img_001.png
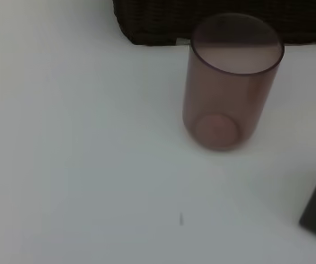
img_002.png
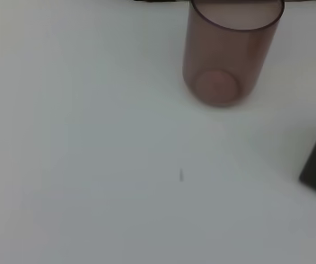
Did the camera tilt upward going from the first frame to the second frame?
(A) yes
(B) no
B
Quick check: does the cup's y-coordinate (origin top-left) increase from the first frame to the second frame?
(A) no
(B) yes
A
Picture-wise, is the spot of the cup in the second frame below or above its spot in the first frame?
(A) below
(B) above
B
